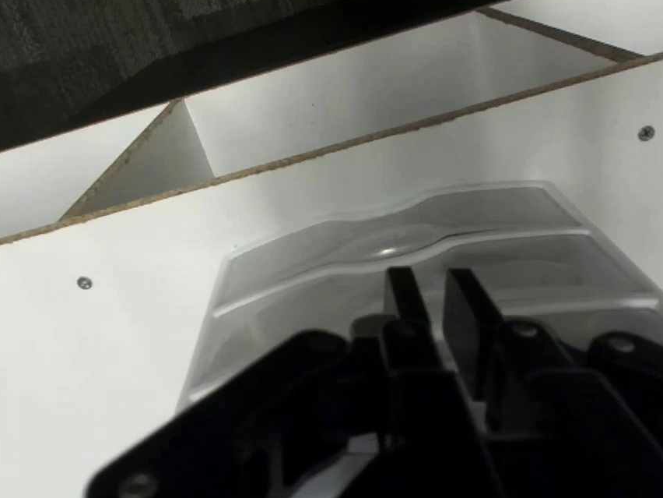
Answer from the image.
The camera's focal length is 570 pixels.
The point at (96, 378) appears at a camera distance of 339 millimeters.
Out of the point at (412, 106) and the drawer fronts at (518, 252), closest to the camera is the drawer fronts at (518, 252).
Of the pair the point at (159, 343) and the point at (56, 156), the one farther out is the point at (56, 156).
Of the point at (336, 252) and the point at (469, 70), the one with the larger depth is the point at (469, 70).
From where the picture was taken, the point at (287, 333) is about 210 millimeters away.
The distance from the point at (56, 156) to the point at (412, 106) is 361 millimeters.
